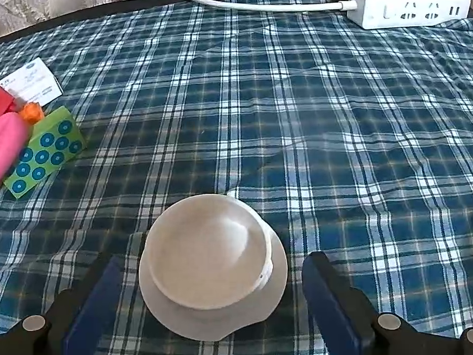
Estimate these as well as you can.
If image x increased to the left instead, would the x of the beige cup minus the x of the white power strip be negative or positive?

positive

Were the white box at (28, 86) exchanged with an item placed at the very middle of the picture, in which direction, left or right, would the white box at (28, 86) be carried?

right

Would a robot that believes the beige cup is further left than the white power strip in this view be mistaken?

no

Treated as a south-up map, would the beige cup lie to the south of the white power strip?

no

